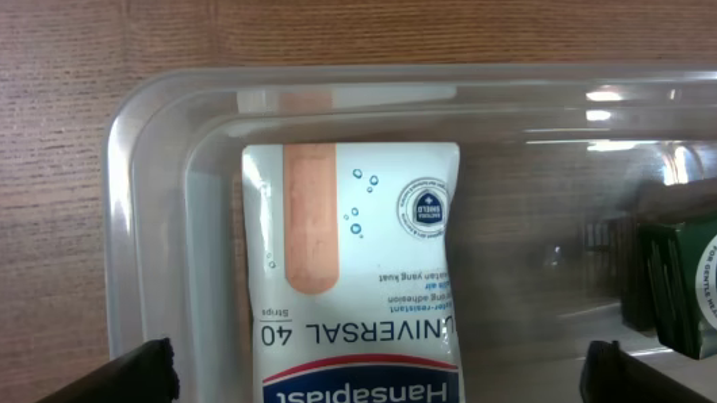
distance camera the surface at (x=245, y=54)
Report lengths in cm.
approximately 19.7 centimetres
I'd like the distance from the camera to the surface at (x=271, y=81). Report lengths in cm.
approximately 19.8 centimetres
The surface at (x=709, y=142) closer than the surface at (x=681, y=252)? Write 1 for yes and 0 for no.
0
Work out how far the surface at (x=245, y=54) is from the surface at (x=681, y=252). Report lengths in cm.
approximately 21.3 centimetres
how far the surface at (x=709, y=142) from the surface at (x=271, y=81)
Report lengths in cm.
approximately 22.5 centimetres
